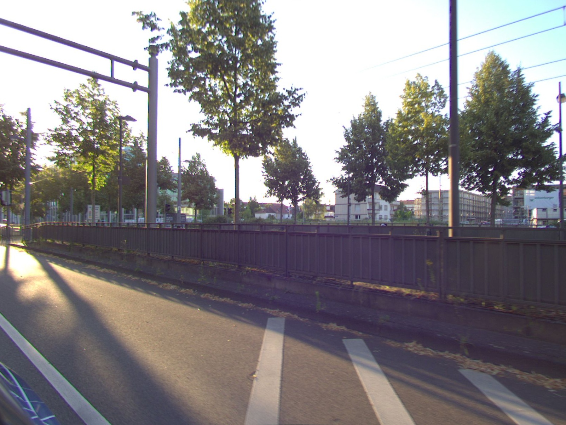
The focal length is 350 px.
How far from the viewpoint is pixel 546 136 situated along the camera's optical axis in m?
23.4

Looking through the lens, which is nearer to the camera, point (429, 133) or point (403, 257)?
point (403, 257)

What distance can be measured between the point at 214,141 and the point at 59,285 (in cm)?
481

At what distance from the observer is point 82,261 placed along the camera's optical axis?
12227mm

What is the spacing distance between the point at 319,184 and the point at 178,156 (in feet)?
47.8

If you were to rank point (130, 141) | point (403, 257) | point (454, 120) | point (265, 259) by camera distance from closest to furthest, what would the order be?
point (454, 120) < point (403, 257) < point (265, 259) < point (130, 141)

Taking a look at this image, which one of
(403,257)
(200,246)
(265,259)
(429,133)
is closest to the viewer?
(403,257)

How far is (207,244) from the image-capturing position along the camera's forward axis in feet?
27.4

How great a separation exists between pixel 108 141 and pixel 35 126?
20720 millimetres

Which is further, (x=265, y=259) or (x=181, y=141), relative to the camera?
(x=181, y=141)

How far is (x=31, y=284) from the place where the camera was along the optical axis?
28.2 ft

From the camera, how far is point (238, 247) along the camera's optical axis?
7.46 meters

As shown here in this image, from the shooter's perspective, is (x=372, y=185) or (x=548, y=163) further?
(x=372, y=185)

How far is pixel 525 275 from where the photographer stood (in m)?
3.90

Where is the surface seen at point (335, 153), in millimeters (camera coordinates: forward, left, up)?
(28834, -4321, 4668)

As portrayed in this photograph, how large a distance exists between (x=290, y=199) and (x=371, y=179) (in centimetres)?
1170

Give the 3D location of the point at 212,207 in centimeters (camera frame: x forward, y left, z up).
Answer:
(5408, 1055, 81)

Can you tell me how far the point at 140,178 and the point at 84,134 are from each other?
72.5ft

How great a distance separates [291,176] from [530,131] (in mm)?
15198

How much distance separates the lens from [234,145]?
306 inches

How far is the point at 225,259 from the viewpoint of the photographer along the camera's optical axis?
7811mm

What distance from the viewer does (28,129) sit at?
24552 millimetres

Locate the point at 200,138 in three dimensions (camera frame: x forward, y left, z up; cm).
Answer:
(963, 221, 194)
